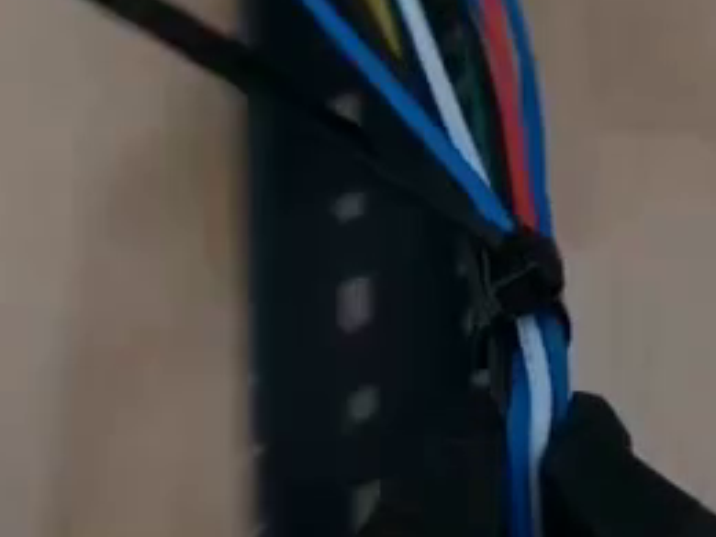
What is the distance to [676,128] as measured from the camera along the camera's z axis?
0.789 ft

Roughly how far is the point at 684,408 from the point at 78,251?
0.504 feet

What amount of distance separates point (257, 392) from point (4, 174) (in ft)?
0.270

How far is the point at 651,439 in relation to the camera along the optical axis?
0.703 feet

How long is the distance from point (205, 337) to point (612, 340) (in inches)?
3.97

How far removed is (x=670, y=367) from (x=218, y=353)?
11.2 cm

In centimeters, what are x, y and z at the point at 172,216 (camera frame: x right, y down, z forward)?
(-4.5, -1.3, 22.4)

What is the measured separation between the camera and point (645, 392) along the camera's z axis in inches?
8.58

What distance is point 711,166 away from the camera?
23.8 cm

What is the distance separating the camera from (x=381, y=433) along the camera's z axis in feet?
0.678

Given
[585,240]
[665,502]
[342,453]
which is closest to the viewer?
[665,502]

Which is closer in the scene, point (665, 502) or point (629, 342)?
point (665, 502)

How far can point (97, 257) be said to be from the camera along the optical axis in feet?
0.721

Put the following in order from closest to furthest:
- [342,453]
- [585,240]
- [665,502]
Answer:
[665,502]
[342,453]
[585,240]

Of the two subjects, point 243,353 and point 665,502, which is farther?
point 243,353

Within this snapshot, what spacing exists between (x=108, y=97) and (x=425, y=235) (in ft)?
0.288

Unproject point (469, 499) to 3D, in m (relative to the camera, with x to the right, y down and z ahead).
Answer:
(0.009, 0.020, 0.074)

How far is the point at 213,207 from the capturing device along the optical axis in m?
0.225

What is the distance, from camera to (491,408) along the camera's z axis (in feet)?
0.325

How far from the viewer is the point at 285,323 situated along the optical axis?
215 millimetres

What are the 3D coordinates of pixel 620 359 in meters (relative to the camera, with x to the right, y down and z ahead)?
(0.066, 0.023, 0.220)
